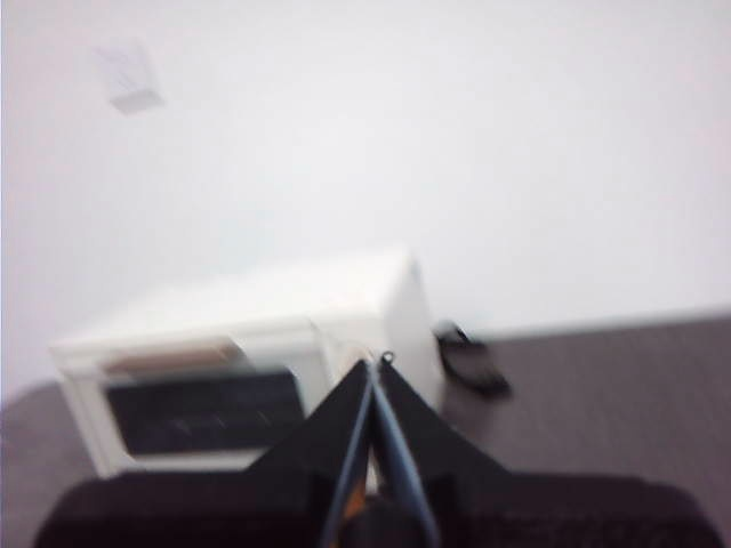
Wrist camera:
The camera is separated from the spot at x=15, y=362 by 104.4 centimeters.
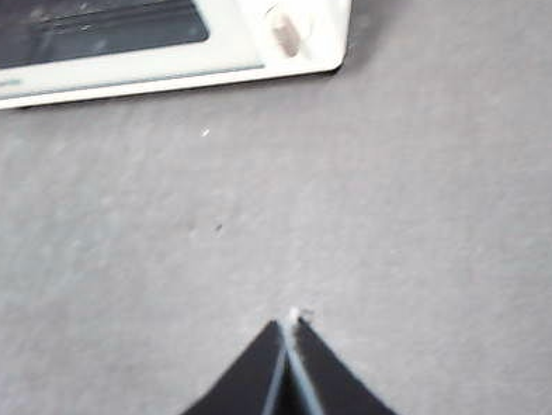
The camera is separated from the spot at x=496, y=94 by 48.5 centimeters.
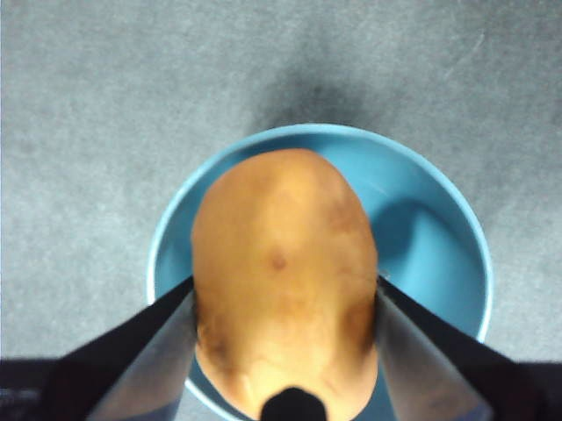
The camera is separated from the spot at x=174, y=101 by 18.1 centimeters.
